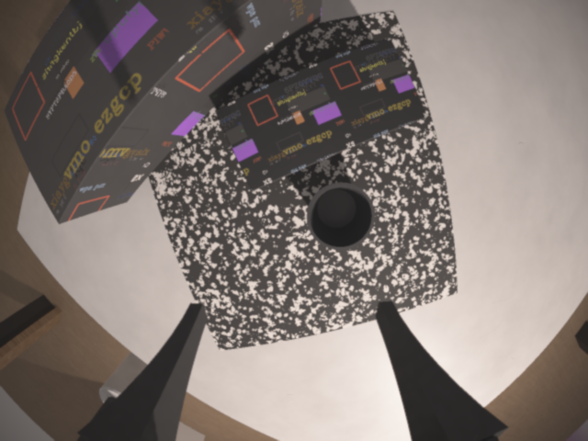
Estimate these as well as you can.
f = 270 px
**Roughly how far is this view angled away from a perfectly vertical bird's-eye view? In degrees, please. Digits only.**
13

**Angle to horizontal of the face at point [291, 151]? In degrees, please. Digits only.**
0

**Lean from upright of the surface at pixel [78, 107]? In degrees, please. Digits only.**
90

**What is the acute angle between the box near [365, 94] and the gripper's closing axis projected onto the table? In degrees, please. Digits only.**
24

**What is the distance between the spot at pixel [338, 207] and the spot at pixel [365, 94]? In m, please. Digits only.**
0.098

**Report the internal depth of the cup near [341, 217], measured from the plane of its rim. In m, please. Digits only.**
0.034

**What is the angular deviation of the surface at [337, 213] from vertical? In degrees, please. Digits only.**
90

